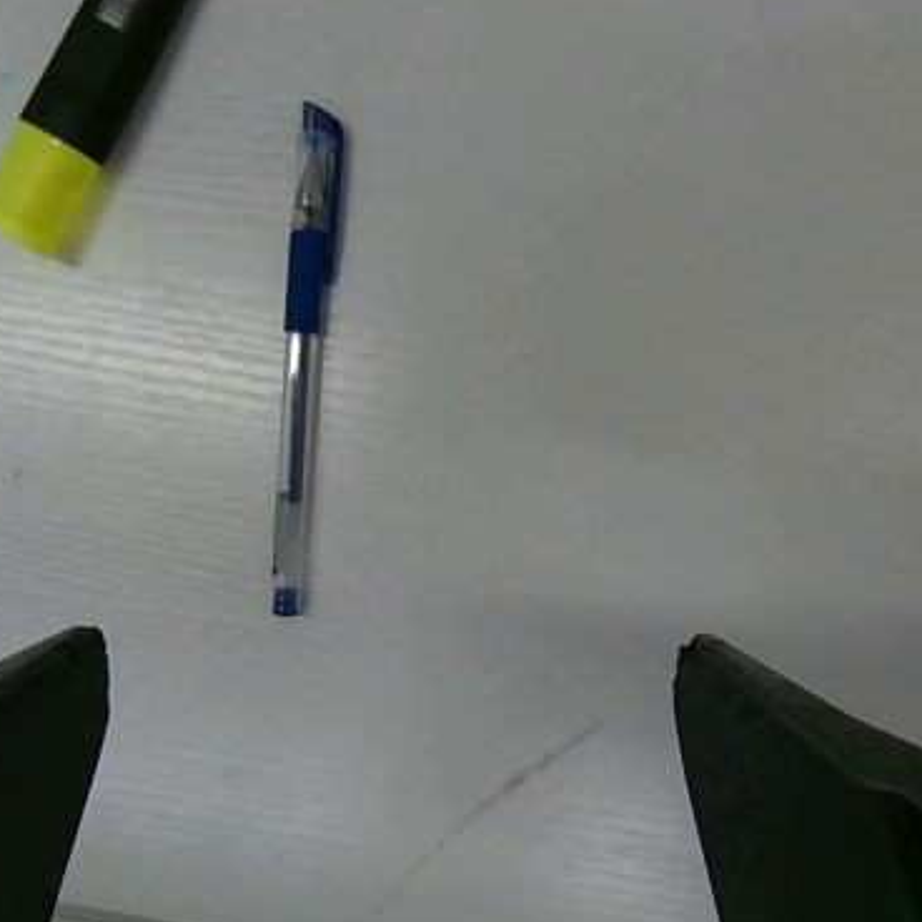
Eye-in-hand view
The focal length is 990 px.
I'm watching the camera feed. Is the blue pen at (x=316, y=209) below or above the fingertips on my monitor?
Above.
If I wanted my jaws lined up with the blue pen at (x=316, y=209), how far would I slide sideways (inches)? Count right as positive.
-1
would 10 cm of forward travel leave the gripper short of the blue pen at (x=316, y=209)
Yes.
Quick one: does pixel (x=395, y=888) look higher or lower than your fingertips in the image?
Lower.
